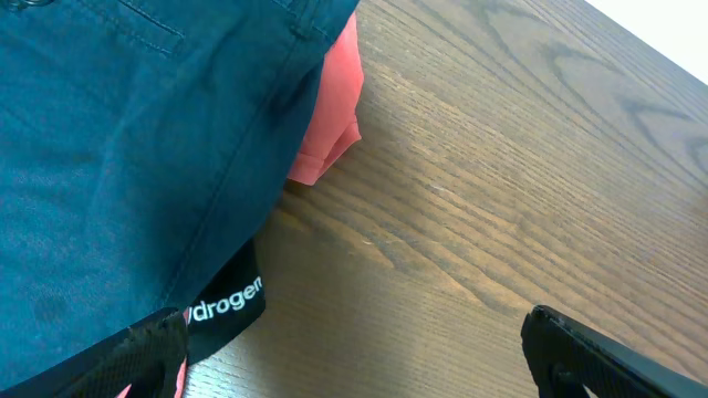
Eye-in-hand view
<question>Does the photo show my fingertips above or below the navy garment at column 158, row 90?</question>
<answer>The fingertips appear below the navy garment at column 158, row 90 in the photo.</answer>
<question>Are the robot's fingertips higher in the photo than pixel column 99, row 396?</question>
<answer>Yes.</answer>
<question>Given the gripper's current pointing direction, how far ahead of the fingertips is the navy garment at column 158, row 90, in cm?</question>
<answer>11.2 cm forward.</answer>
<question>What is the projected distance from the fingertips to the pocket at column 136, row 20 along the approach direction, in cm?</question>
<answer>Estimated 13.4 cm.</answer>
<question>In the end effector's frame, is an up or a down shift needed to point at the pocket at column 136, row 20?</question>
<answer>Move up.</answer>
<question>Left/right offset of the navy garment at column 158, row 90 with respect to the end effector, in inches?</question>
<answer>Close to 3.9 in to the left.</answer>
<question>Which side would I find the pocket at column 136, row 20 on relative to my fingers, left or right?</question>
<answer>It's left for the pocket at column 136, row 20.</answer>
